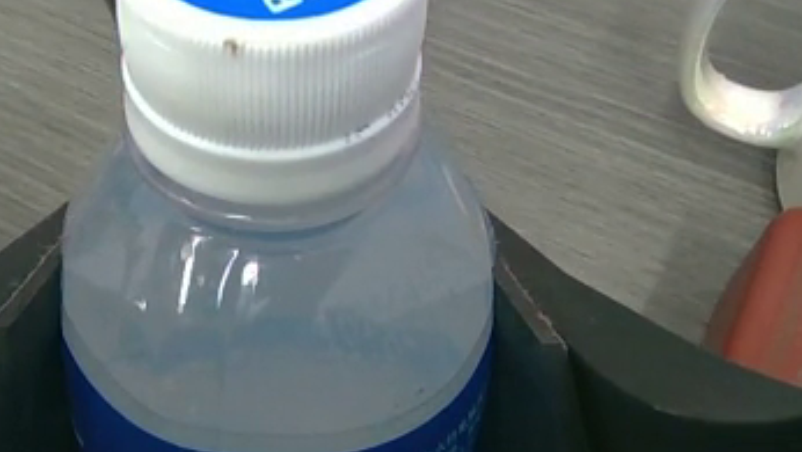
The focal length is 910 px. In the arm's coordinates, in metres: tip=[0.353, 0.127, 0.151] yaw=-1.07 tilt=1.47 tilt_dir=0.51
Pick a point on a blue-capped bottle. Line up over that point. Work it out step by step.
Blue-capped bottle: at (279, 244)
Spot straight below the gripper: (283, 226)
Error right in the picture: about 0.004 m
Error up in the picture: about -0.027 m
Picture right, in the arm's axes = (cos(yaw), sin(yaw)) = (cos(-1.07), sin(-1.07)) = (0.480, -0.877)
Picture up, in the arm's axes = (-sin(yaw), cos(yaw)) = (0.877, 0.480)
Move = error right * picture right + error up * picture up = 0.004 * (0.480, -0.877) + (-0.027) * (0.877, 0.480) = (-0.022, -0.016) m
Target = tip + move = (0.353, 0.127) + (-0.022, -0.016) = (0.331, 0.111) m
Distance to move = sqrt((-0.022)^2 + (-0.016)^2) = 0.027 m
Lined up to begin with (within 0.02 m)? 0.027 >= 0.02, so no
